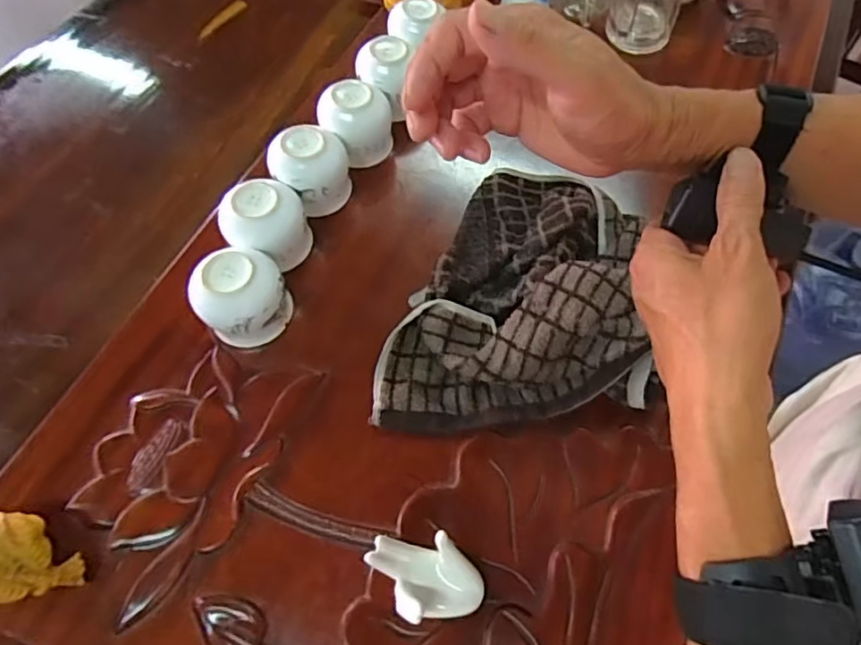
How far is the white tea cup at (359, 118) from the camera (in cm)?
57.2
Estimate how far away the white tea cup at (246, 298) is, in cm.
47.6
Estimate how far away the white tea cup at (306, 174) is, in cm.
54.1
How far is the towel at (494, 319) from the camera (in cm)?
50.2
